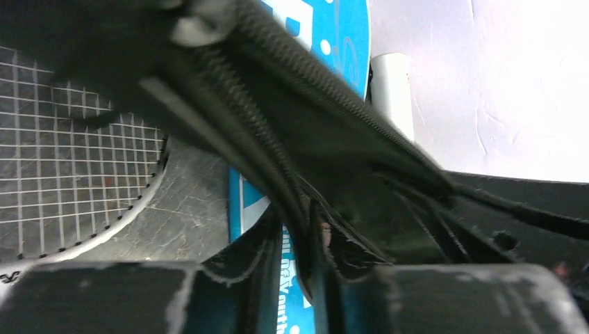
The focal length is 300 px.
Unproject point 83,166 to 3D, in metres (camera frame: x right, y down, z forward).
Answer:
(-0.154, -0.001, 0.212)

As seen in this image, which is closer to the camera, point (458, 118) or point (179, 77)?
point (179, 77)

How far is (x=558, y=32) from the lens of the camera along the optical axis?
0.437 meters

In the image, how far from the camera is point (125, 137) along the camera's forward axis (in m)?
0.234

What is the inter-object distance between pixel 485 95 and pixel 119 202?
0.585 meters

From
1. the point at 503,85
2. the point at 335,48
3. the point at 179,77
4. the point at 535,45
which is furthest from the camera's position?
the point at 503,85

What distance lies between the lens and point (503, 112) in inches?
21.07

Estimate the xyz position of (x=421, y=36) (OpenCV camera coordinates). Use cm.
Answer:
(21.8, -23.5, 53.3)

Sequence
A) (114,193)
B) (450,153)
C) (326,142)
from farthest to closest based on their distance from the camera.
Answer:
(450,153)
(114,193)
(326,142)

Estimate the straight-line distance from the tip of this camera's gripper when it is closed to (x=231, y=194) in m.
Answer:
0.161

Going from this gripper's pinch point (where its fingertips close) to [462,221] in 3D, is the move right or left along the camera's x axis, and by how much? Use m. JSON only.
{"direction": "right", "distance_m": 0.086}

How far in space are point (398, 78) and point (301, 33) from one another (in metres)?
0.209

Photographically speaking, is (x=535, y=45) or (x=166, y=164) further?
(x=535, y=45)

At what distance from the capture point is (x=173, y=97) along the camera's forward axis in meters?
0.082

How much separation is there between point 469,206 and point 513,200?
0.020 m

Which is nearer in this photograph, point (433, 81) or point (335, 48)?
point (335, 48)

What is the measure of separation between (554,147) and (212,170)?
0.587m

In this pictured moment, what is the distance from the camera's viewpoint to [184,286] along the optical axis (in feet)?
0.136

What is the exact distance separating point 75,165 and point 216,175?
0.378 ft

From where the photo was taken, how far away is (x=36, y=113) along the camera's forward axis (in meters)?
0.195

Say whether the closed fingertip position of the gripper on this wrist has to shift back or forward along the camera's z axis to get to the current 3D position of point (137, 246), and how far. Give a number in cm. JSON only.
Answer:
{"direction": "forward", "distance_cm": 8.8}

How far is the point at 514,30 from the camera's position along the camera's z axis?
18.17 inches

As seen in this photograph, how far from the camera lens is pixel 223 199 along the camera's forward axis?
11.76 inches

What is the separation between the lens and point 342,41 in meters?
0.420

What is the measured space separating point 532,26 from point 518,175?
0.277 m

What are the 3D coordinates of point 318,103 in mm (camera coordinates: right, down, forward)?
(7, -24, 110)

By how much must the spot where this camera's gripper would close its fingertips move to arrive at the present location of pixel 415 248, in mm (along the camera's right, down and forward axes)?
(68, 27, 22)
